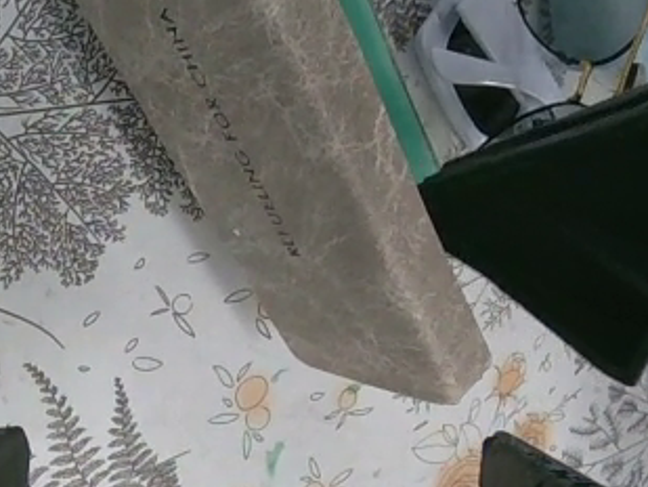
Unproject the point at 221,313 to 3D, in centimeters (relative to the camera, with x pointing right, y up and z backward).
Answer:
(-3.3, -2.2, -25.7)

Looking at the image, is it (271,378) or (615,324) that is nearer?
(615,324)

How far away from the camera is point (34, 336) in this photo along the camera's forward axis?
21.9 centimetres

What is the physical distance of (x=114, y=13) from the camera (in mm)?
194

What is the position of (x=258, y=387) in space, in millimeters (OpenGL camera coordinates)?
(-22, -48, -270)

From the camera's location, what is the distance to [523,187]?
21.7cm

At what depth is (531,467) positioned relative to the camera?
0.401 ft

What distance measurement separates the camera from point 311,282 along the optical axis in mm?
209

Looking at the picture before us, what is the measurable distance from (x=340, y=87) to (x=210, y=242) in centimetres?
9.5

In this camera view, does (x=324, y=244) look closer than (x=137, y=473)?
Yes

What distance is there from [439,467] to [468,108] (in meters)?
0.14

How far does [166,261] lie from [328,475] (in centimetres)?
10.7

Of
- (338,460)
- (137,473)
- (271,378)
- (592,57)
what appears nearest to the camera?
(137,473)

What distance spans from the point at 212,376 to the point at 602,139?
0.13 m

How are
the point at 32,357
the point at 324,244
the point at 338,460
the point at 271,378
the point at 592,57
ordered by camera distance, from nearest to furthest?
the point at 324,244, the point at 32,357, the point at 271,378, the point at 338,460, the point at 592,57

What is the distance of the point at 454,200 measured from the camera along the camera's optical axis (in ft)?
0.76

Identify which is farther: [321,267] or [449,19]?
[449,19]

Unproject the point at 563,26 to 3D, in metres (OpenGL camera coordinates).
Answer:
(0.091, 0.083, -0.335)

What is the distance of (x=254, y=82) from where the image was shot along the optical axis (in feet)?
0.57

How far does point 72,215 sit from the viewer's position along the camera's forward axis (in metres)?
0.22

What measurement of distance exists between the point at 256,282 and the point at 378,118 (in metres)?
0.07

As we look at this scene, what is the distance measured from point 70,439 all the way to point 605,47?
0.25 m

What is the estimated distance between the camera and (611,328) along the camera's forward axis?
21.1 centimetres
